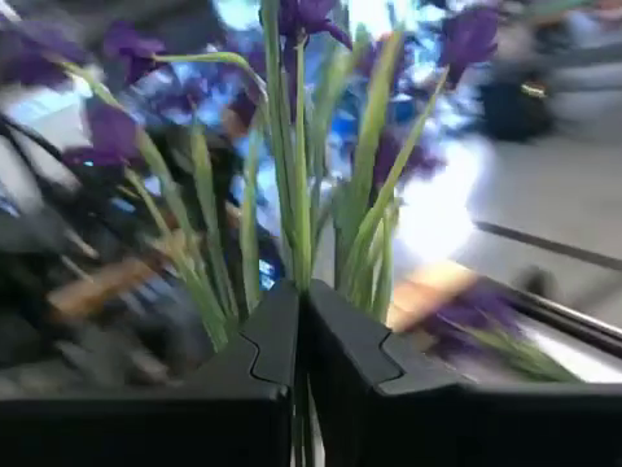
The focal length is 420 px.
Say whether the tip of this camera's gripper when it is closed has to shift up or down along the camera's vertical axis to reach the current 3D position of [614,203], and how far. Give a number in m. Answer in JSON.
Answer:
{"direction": "up", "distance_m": 0.171}

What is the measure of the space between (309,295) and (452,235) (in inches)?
102.52

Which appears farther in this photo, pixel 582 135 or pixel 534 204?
pixel 582 135

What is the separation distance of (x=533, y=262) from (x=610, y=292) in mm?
360

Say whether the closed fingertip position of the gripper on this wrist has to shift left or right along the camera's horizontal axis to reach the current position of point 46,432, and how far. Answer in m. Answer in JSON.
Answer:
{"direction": "left", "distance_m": 0.020}

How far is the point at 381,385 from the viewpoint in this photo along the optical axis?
0.198 feet

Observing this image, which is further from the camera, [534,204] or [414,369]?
[534,204]

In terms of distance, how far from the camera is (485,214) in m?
2.644

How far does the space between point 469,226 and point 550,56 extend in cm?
153.9

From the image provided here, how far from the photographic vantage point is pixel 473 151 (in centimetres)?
359.4

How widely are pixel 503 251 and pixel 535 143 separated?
143.6 cm

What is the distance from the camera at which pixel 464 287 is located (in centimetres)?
66.0

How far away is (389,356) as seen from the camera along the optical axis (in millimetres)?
69

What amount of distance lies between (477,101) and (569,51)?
676 millimetres

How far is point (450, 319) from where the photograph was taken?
0.582 meters

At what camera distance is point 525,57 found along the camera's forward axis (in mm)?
3313

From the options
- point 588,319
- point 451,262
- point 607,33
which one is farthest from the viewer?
point 607,33

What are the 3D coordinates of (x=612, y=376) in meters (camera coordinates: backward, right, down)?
(-0.480, 0.317, 0.152)

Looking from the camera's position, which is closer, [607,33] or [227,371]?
[227,371]

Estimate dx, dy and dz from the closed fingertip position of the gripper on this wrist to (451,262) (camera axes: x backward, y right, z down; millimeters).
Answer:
(-651, 242, 33)

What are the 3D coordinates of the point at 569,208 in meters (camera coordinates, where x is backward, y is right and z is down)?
(-2.385, 1.368, -0.135)

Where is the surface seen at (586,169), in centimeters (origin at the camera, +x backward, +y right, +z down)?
(-267.7, 163.2, -38.4)

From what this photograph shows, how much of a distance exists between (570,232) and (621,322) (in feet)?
2.190

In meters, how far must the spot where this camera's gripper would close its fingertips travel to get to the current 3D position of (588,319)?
0.561

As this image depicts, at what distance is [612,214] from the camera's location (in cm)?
221.0

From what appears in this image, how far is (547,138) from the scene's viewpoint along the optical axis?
10.791ft

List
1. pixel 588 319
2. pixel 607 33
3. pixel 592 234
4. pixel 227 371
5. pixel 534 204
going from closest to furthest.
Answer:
1. pixel 227 371
2. pixel 588 319
3. pixel 592 234
4. pixel 534 204
5. pixel 607 33
